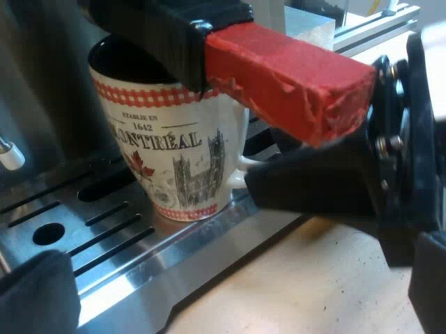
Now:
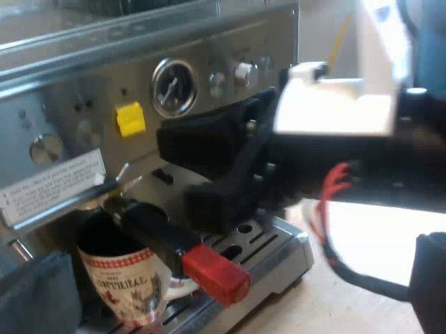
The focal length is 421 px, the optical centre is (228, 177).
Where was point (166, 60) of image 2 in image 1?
out of view
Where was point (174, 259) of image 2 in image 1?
[188, 45]
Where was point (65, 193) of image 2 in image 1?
out of view
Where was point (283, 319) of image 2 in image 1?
[349, 232]
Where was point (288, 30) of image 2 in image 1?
out of view
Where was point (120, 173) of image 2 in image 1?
out of view
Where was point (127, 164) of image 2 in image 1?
out of view
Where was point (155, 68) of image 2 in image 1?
out of view
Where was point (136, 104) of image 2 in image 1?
out of view
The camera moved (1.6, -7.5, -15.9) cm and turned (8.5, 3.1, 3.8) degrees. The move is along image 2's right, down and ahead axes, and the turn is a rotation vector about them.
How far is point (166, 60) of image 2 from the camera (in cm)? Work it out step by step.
In image 1: out of view, so can't triangulate
Depth ≈ 30.3 cm
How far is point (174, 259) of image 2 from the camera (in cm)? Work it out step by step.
In image 1: (188, 45)
Lens distortion: small
Corrected for the turn = (188, 45) rotated by (-8.5, -3.1, -3.8) degrees = (160, 114)
Shift in y = 114 - 259 = -145 px
Pixels from centre = 114 - 177 = -63 px
Depth = (focal length · move down - pixels from centre · move ahead) / shift = (421 · (-7.5) - (-63) · (-15.9)) / (-145) = (-3157.5 - 1001.7) / (-145) = -4159.2 / (-145) = 28.7 cm
